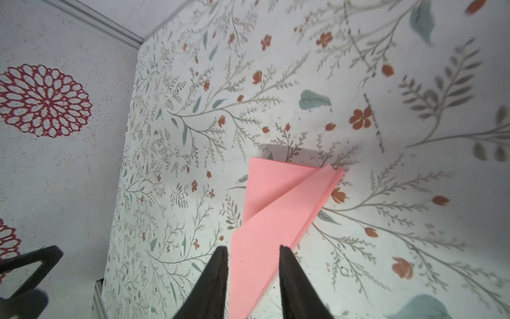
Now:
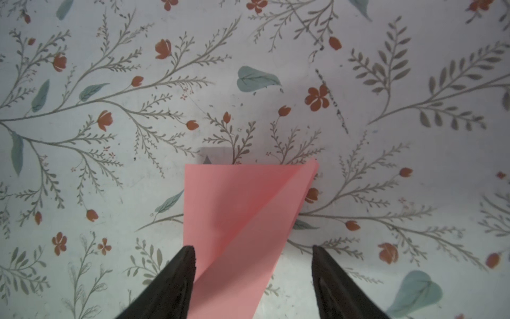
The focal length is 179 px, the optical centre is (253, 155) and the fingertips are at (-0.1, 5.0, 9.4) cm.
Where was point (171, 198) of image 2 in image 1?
[247, 175]
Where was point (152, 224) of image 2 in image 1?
[235, 188]
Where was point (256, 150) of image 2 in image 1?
[304, 154]
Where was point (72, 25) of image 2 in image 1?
[214, 63]
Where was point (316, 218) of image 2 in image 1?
[340, 216]
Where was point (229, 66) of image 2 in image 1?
[296, 90]
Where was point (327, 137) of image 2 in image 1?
[363, 153]
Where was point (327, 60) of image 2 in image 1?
[376, 86]
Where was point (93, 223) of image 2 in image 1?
[209, 179]
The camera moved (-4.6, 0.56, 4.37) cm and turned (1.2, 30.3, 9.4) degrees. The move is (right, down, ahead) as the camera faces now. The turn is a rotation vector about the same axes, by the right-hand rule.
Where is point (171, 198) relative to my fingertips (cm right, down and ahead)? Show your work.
Match in image 1: (247, 175)
Lens distortion: small
With the camera's turn undone = (247, 175) rotated by (-1.2, -30.3, -9.4) degrees = (145, 192)
Disparity in x = 145 - 171 = -26 px
Pixels from centre = 145 - 253 = -108 px
Depth = (focal length × move right - pixels from centre × move ahead) / disparity = (179 × (-4.6) - (-108) × 4.37) / (-26) = (-823.4 - (-471.96)) / (-26) = -351.44 / (-26) = 13.5 cm
Right of the camera ≈ -6.3 cm
Down from the camera ≈ 3.1 cm
From the fingertips = (right, down, depth) - fingertips = (-6.3, 3.1, 13.5) - (-0.1, 5.0, 9.4) = (-6.2, -1.9, 4.1) cm
If I closed now, would that point be between the fingertips? no
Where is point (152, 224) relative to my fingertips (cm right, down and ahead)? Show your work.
Match in image 1: (235, 188)
Lens distortion: small
With the camera's turn undone = (235, 188) rotated by (-1.2, -30.3, -9.4) degrees = (131, 212)
Disparity in x = 131 - 152 = -21 px
Pixels from centre = 131 - 253 = -122 px
Depth = (focal length × move right - pixels from centre × move ahead) / disparity = (179 × (-4.6) - (-122) × 4.37) / (-21) = (-823.4 - (-533.14)) / (-21) = -290.26 / (-21) = 13.8 cm
Right of the camera ≈ -7.9 cm
Down from the camera ≈ 5.1 cm
From the fingertips = (right, down, depth) - fingertips = (-7.9, 5.1, 13.8) - (-0.1, 5.0, 9.4) = (-7.8, 0.1, 4.4) cm
If I closed now, would that point be between the fingertips? no
